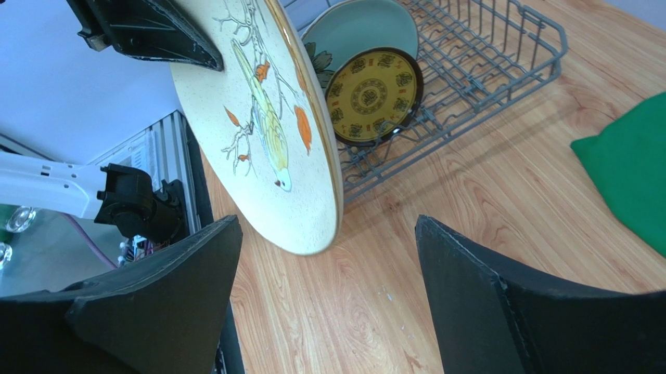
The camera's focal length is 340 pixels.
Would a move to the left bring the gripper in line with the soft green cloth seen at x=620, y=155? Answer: No
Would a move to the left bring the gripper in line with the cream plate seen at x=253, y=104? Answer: Yes
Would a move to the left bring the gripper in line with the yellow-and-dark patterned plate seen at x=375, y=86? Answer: No
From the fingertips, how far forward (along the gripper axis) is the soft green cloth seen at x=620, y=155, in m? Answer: 0.180 metres more.
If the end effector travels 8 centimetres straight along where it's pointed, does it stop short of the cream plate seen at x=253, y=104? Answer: Yes
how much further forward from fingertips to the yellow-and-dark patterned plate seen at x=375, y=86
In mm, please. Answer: Roughly 327 millimetres.
